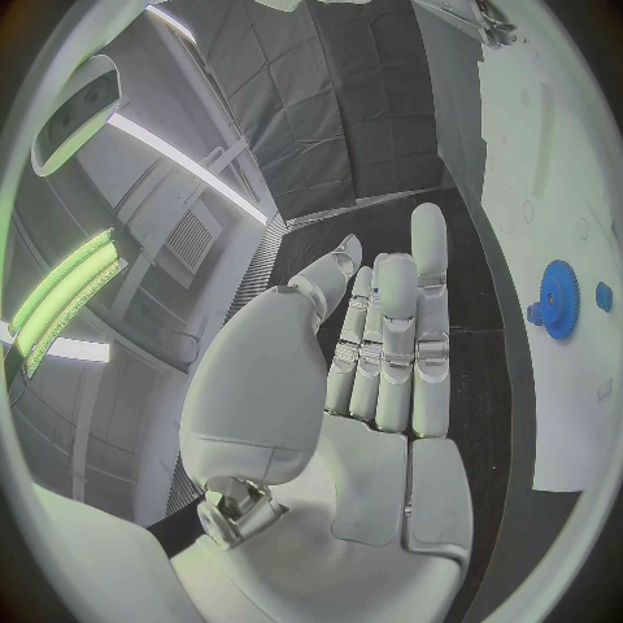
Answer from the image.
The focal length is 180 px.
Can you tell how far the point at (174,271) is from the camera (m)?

approximately 1.404 metres

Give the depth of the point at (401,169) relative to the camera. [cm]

approximately 104.6 centimetres

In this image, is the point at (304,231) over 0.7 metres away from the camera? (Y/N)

Y

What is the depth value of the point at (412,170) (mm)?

approximately 1031 millimetres

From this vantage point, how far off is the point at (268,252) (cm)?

approximately 153.9 centimetres

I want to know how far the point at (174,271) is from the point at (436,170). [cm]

approximately 240.4 centimetres

